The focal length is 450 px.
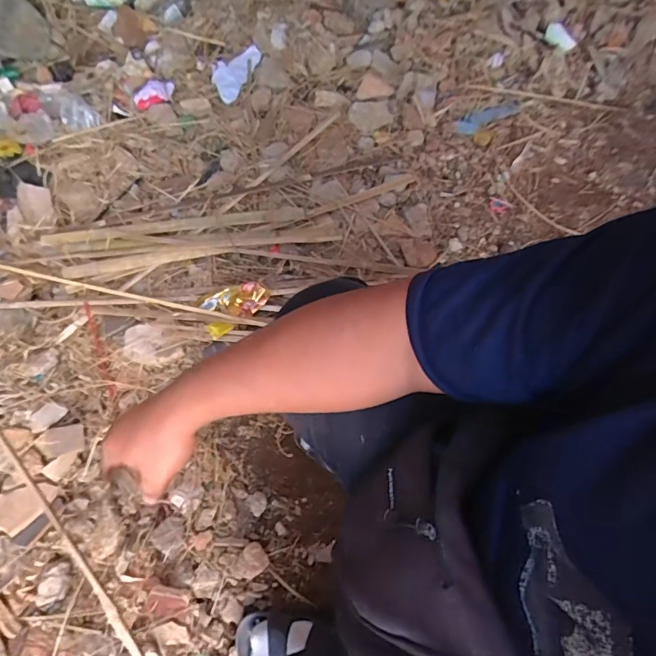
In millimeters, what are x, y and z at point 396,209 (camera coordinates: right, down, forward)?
(152, -265, 1004)

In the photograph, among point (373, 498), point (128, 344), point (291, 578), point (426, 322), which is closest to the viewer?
point (426, 322)

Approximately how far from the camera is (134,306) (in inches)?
35.69

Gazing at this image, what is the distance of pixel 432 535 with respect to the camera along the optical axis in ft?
1.00

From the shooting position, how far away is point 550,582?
0.879 ft

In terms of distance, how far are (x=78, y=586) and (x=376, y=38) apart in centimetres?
139.9

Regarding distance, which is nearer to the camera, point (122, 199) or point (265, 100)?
point (122, 199)

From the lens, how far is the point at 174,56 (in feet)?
3.96

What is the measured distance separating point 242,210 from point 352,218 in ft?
0.81

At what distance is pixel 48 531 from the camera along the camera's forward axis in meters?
0.73

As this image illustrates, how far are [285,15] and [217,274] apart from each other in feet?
2.68

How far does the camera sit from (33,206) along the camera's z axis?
1014 millimetres

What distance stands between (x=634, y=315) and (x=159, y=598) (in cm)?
75.9

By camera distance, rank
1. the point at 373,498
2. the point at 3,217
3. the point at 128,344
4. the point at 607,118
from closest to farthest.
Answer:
the point at 373,498
the point at 128,344
the point at 3,217
the point at 607,118

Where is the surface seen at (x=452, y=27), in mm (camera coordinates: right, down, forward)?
(334, -802, 1205)

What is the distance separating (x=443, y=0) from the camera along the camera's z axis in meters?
1.31

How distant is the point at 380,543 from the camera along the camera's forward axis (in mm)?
352

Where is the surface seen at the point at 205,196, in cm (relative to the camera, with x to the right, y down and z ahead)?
(-27.3, -29.2, 100.1)

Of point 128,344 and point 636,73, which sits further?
point 636,73

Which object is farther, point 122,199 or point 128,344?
point 122,199

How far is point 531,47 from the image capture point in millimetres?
1154

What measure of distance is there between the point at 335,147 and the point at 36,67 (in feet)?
2.79

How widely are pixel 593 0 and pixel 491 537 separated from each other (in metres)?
1.51
